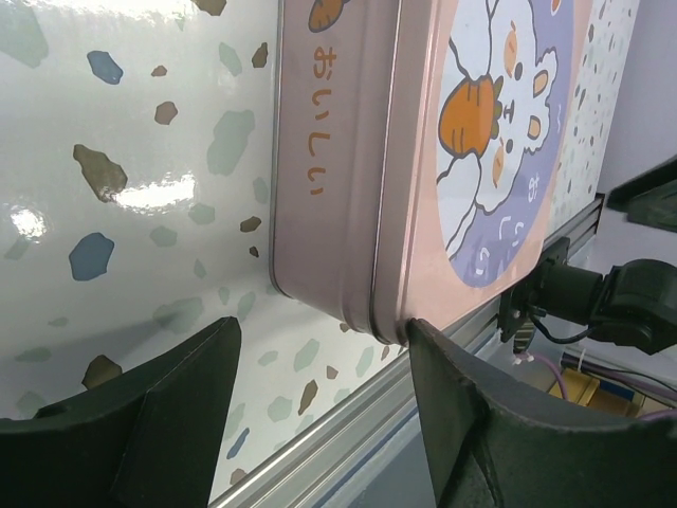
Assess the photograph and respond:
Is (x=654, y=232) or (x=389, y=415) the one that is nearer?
(x=389, y=415)

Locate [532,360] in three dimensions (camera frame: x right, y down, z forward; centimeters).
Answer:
(25.5, 14.0, 55.9)

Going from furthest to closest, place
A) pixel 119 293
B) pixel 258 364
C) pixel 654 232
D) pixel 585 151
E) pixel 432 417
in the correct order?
pixel 654 232 > pixel 585 151 > pixel 258 364 > pixel 119 293 > pixel 432 417

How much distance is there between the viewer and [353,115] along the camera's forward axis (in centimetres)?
14.0

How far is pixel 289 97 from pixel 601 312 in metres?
0.41

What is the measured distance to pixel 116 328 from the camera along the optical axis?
0.14m

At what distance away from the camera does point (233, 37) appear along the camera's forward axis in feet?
0.47

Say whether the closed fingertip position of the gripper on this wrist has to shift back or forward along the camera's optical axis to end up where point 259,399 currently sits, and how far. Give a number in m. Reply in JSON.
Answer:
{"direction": "forward", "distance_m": 0.054}

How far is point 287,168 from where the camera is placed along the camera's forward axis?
16.6 cm

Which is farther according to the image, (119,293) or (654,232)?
(654,232)

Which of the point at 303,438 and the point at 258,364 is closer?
the point at 258,364

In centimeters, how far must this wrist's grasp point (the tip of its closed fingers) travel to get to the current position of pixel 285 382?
7.9

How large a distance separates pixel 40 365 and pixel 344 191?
0.366ft

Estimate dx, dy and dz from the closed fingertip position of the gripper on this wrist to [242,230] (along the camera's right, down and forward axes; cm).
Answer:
(-3.4, -3.6, 2.0)

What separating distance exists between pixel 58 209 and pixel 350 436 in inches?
8.77

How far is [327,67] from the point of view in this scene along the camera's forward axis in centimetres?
14.4

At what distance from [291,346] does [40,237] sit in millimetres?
121

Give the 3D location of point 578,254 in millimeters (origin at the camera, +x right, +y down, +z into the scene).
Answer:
(372, -5, 654)

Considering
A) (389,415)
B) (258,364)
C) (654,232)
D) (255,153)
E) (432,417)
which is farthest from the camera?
(654,232)

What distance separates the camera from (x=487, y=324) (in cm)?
41.7

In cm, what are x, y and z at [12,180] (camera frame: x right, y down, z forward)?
(-8.9, -2.1, 10.9)

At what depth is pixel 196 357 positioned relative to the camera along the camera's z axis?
0.340 feet

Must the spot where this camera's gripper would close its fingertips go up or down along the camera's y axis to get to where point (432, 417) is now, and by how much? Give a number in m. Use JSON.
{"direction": "down", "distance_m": 0.019}

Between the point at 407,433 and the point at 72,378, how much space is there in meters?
0.27

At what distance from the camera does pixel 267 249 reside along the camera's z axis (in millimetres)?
181

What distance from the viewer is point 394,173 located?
0.442 feet

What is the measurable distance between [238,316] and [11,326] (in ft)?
0.26
